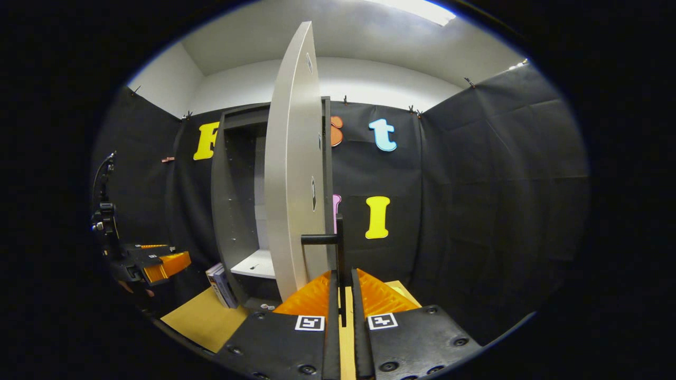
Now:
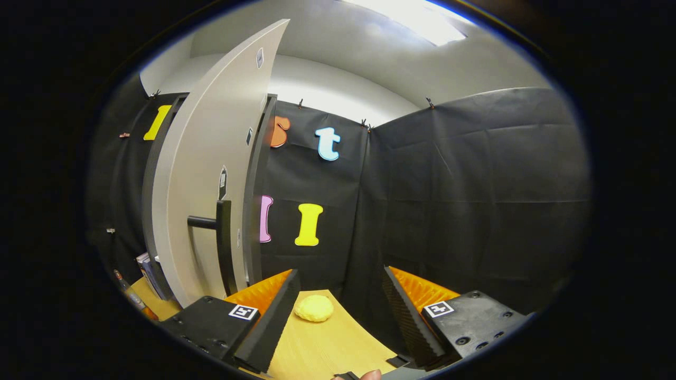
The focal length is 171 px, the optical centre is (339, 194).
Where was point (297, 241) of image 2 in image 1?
[367, 235]
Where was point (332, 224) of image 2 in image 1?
[400, 214]
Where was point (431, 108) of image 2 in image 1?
[473, 88]
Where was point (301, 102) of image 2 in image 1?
[345, 99]
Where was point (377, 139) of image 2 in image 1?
[429, 123]
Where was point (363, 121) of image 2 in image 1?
[411, 108]
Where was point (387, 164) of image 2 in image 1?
[445, 149]
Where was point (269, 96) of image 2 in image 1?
[323, 98]
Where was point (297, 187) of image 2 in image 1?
[362, 182]
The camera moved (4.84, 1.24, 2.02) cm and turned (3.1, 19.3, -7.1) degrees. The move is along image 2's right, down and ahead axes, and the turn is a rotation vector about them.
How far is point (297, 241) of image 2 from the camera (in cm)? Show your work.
In image 1: (367, 235)
Lens distortion: too large to triangulate
Depth ≈ 92.9 cm
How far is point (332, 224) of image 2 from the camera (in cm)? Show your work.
In image 1: (400, 214)
Lens distortion: small
Corrected for the turn = (400, 214) rotated by (-3.1, -19.3, 7.1) degrees = (337, 226)
Parallax in x = 337 − 332 = 5 px, too small to triangulate
Depth ≈ 103.4 cm
